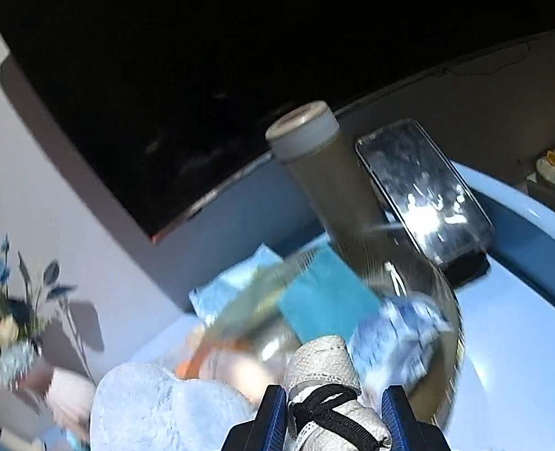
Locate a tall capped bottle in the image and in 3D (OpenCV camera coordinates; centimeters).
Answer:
(328, 175), at (4.8, -5.0, 33.4)

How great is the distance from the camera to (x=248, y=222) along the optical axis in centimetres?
55.7

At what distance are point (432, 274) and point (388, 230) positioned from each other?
89mm

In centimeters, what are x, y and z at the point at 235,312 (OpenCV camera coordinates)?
(-4.8, 9.5, 37.6)

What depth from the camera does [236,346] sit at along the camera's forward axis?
14.17 inches

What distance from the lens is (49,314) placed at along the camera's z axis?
20.92 inches

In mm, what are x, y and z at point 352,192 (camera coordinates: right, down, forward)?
(75, -34, 344)

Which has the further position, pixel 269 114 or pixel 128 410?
pixel 269 114

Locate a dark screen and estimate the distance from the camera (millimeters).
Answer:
(272, 25), 359 millimeters

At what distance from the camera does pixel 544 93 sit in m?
0.548

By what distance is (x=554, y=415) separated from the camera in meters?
0.158

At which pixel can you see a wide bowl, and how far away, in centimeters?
(445,303), 22.7 centimeters

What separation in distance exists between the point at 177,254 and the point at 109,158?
8.72 inches

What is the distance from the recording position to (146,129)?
0.377 metres

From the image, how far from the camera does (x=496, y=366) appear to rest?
0.221m

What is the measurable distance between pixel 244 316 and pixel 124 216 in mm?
273

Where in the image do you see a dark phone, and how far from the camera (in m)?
(422, 192), 0.315 m

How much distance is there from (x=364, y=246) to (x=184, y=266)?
1.092 ft

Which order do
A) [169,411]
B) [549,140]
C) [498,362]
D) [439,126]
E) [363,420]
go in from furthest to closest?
[549,140], [439,126], [498,362], [169,411], [363,420]

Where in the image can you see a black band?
(356, 433)

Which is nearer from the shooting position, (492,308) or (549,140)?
(492,308)

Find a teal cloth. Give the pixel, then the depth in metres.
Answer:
[328,298], 0.339 metres

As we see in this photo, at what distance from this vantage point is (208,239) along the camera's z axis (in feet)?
1.815
